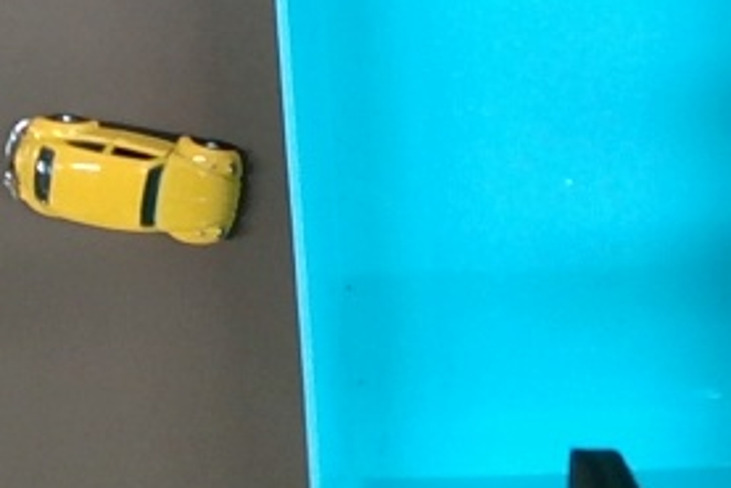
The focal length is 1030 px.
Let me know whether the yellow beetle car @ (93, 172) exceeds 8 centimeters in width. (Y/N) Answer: N
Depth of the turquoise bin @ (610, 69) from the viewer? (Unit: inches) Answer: ~18.7 inches
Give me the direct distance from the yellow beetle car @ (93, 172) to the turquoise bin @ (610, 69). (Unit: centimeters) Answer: ~24.1 centimeters
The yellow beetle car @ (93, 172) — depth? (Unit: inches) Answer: ~18.0 inches
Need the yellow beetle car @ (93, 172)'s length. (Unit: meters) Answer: ~0.110 meters
